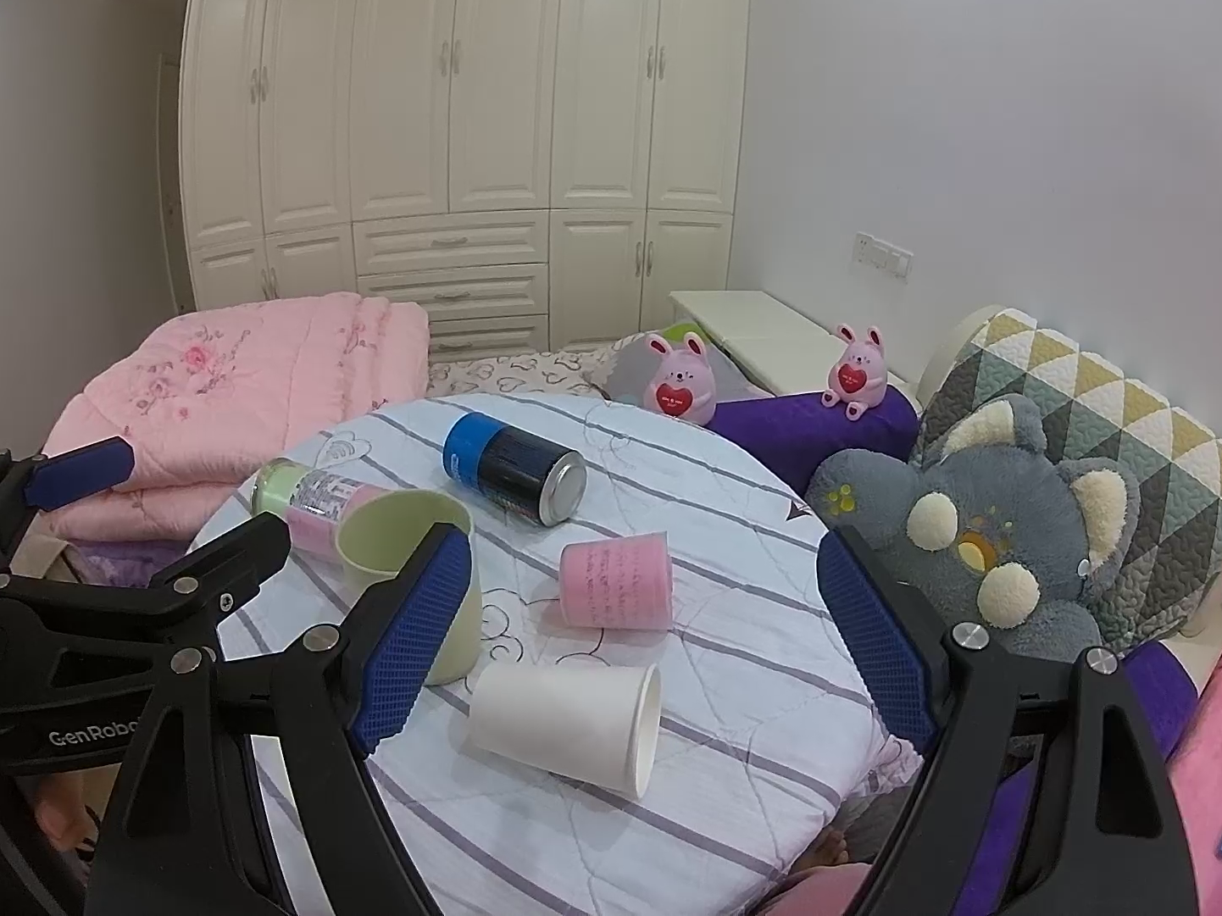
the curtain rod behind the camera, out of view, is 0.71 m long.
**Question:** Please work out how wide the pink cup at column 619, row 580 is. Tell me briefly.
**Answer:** 6.8 cm

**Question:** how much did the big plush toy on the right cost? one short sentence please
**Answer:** i can't tell its price from the photo.

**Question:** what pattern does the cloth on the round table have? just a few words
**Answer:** grey stripes on white

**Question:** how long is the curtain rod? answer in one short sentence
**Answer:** the curtain rod is 0.71 m long.

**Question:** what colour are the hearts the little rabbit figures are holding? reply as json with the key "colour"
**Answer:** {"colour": "red"}

